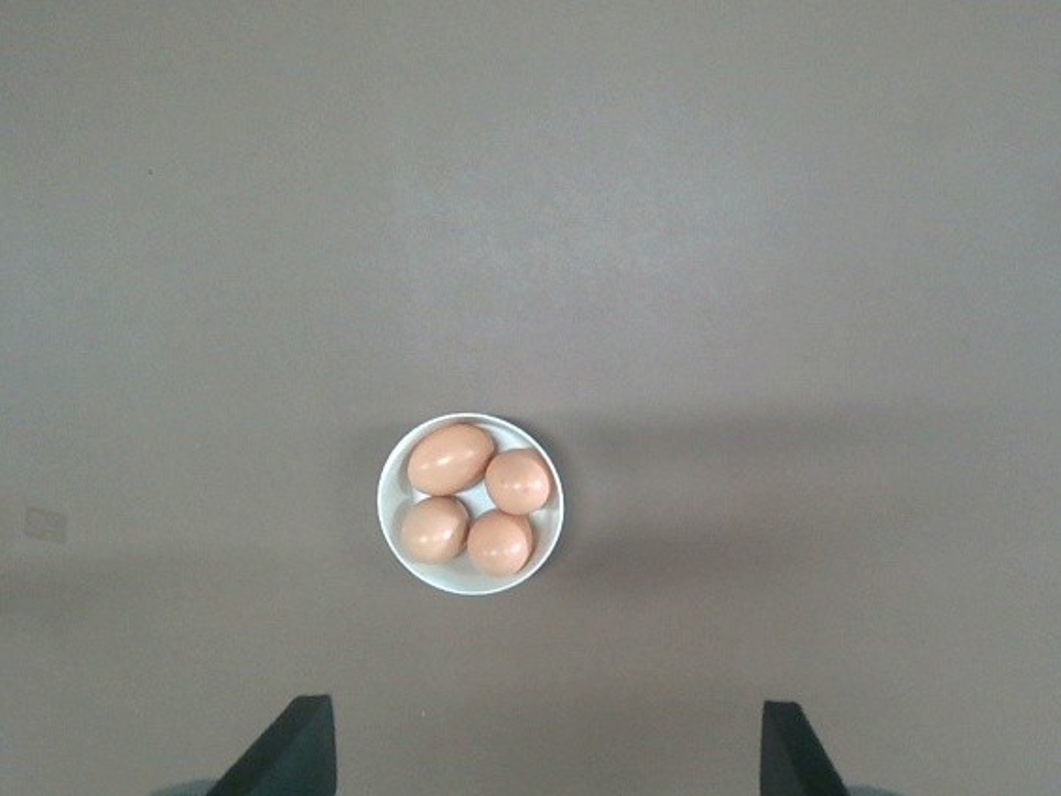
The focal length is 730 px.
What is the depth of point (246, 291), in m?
0.486
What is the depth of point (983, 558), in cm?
50.9
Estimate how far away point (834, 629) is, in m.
0.520
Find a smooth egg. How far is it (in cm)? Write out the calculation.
Location: (500, 535)
Edges: (468, 542), (532, 542)
Span in pixels = 532 - 468 = 64 px
Actual span ≈ 4.1 cm
Distance from the camera = focal length · actual span / span in pixels = 730 · 4.1 / 64 = 46.8 cm
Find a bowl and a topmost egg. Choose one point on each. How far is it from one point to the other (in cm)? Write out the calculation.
Bowl: pixel (455, 577), depth ≈ 47.6 cm
Topmost egg: pixel (451, 459), depth ≈ 46.6 cm
Offset in the image plane ≈ 7.8 cm
Depth offset = 47.6 - 46.6 = 1.0 cm
Total distance = √(offset in the image plane² + depth offset²) = √(7.8² + 1.0²) = 7.9 cm
